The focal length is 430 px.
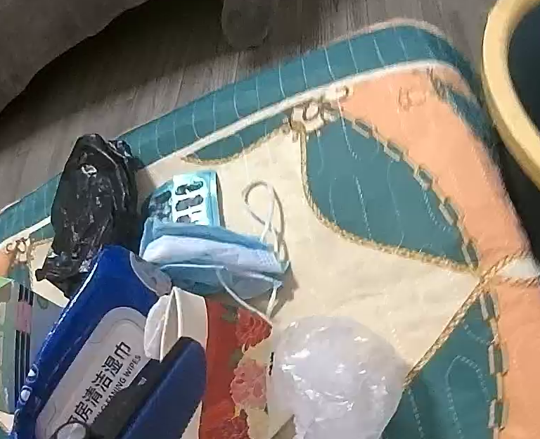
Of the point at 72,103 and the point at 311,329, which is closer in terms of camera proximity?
the point at 311,329

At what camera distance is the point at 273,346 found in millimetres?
231

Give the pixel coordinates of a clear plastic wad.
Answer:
[337, 391]

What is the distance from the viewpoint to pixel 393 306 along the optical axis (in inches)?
8.80

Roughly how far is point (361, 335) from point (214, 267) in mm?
96

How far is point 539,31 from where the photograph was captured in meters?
0.260

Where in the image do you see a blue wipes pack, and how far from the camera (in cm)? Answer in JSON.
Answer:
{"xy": [91, 349], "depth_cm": 19.7}

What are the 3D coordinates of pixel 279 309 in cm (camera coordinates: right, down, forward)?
(0.5, 5.4, 25.9)

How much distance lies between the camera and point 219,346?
0.207 meters

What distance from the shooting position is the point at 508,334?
0.188 meters

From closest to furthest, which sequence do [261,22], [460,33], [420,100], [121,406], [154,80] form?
[121,406], [420,100], [460,33], [261,22], [154,80]

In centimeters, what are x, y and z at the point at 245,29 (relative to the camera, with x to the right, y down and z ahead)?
(-5.8, -33.7, 72.8)

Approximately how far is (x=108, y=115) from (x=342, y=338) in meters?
0.806

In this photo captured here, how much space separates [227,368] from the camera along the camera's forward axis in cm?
21.2

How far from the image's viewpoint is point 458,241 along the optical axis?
0.719 feet

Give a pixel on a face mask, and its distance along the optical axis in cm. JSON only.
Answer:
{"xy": [217, 250], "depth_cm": 24.9}

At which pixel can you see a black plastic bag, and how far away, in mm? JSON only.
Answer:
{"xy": [94, 194], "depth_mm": 310}

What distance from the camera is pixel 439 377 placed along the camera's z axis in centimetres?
19.6

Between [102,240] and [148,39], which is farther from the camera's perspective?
[148,39]

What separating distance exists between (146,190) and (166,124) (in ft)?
0.187

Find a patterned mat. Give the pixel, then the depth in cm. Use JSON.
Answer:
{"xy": [442, 159], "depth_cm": 24.4}

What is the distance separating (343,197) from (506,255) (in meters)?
0.105
